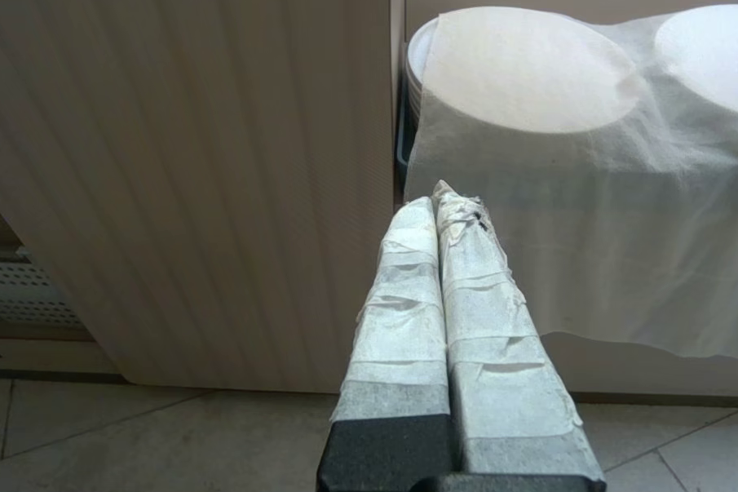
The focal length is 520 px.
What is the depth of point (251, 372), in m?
0.72
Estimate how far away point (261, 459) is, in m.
0.73
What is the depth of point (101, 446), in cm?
74.8
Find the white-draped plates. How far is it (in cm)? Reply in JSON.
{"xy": [529, 64], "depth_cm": 52.9}
